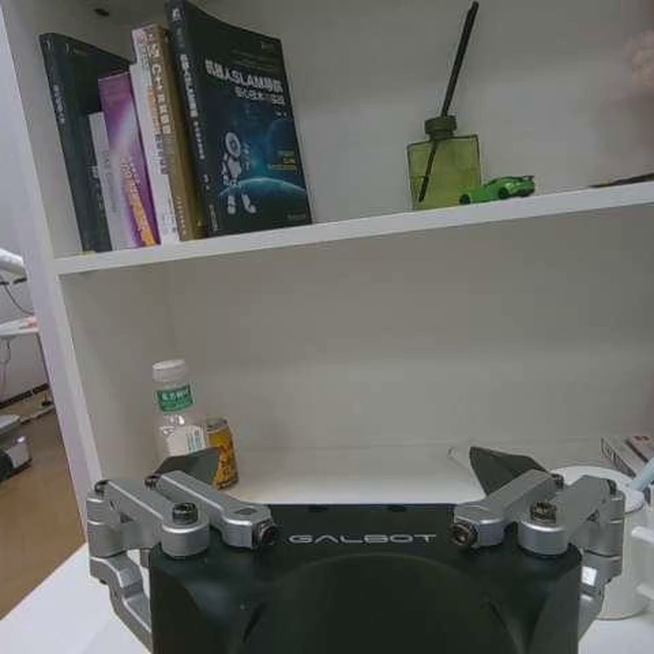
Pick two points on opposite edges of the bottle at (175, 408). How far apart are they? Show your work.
Real size ≈ 4.7 cm
Opposite edges: (156, 411), (195, 405)
Size in the image = √((195 - 156)² + (411 - 405)²) = 39 px
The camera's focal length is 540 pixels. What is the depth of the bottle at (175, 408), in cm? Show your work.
Depth = focal length · real size / size in the image = 540 · 4.7 / 39 = 65.1 cm
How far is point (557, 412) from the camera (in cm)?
75.9
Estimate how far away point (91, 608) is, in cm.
52.8
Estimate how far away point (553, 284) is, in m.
0.73
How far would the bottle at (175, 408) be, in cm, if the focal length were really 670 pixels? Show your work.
Depth = focal length · real size / size in the image = 670 · 4.7 / 39 = 80.7 cm
